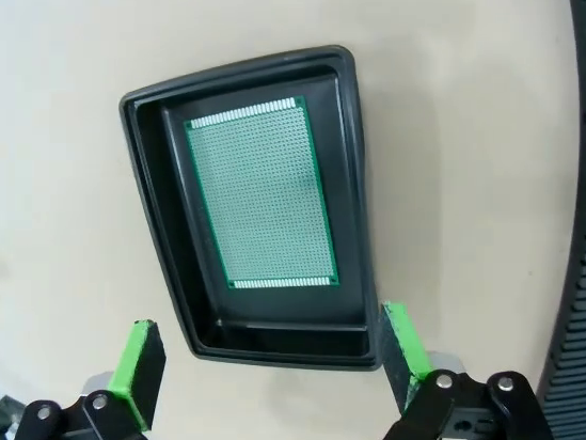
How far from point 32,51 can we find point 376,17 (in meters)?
0.27

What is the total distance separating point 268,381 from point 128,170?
0.659 ft

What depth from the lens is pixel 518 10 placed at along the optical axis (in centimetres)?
16.1

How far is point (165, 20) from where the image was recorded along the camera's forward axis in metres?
0.22

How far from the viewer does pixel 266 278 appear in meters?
0.26

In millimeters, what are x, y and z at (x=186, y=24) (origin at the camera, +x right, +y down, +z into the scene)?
(-66, -121, 213)

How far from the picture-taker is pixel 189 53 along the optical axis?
0.722 ft

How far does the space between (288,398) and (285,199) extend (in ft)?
0.58

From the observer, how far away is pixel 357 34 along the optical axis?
19.2cm

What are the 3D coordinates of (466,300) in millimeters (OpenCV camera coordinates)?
(112, 52, 229)

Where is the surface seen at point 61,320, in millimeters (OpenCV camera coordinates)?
(-253, 110, 361)

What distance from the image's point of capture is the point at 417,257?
8.99 inches

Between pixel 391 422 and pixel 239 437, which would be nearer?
pixel 391 422

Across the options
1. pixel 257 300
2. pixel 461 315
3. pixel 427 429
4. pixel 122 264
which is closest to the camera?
pixel 427 429

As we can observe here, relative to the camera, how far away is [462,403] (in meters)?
0.09

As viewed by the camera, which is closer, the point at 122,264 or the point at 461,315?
the point at 461,315

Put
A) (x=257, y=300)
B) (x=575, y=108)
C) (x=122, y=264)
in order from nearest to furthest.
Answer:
1. (x=575, y=108)
2. (x=257, y=300)
3. (x=122, y=264)

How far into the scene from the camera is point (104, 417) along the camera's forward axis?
85mm

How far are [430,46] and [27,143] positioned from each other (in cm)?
32.9

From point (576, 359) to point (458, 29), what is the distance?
0.732 feet

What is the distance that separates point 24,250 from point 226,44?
307 mm

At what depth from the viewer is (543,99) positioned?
0.17 meters
